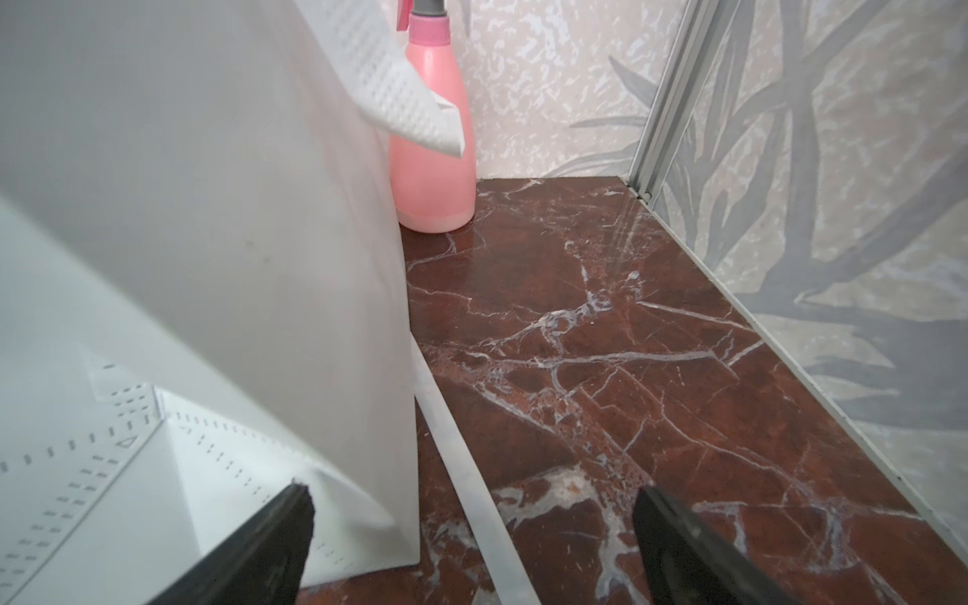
left/right shift for the white strip near column 512, row 585 ... 1.6 cm right
in-hand camera vertical offset from the gripper's centerline to the white strip near column 512, row 585 ... 7.9 cm down
forward end effector travel left to the white strip near column 512, row 585 ... 1.9 cm
